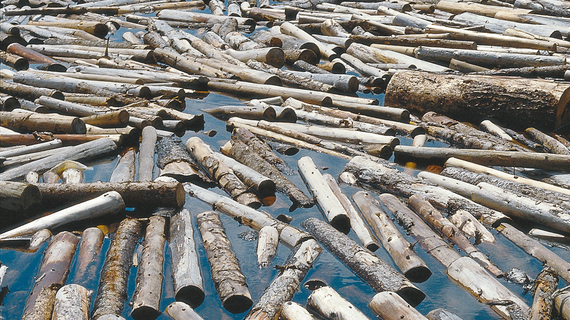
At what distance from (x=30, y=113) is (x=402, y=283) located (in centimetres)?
969

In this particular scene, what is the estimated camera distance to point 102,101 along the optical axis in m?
13.0

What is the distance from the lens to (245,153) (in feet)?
32.5

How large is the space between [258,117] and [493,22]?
9.75 m

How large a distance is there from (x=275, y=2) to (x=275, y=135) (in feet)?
50.9

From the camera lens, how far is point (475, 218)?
7.62m

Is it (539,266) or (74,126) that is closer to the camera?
(539,266)

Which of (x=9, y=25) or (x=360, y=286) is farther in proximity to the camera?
(x=9, y=25)

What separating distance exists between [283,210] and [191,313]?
3.02 m

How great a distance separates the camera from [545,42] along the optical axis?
1423 cm

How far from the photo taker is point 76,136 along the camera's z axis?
36.0ft

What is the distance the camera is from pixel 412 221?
25.1 feet

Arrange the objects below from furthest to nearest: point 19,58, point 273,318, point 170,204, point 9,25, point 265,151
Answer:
point 9,25 > point 19,58 > point 265,151 > point 170,204 > point 273,318

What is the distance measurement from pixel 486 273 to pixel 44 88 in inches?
480

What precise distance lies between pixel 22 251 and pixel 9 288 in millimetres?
708

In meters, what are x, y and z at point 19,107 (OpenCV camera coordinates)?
(-6.90, -1.37, 13.05)

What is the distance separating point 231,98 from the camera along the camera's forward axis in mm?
14164

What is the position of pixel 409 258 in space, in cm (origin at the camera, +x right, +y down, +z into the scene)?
(165, 131, 668)

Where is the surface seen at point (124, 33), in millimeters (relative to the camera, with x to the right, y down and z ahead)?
(-6498, -5159, 20391)

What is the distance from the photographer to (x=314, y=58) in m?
16.1

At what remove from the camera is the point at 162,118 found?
1216cm

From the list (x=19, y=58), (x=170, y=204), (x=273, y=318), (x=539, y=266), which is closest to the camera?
(x=273, y=318)

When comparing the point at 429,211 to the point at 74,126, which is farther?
the point at 74,126
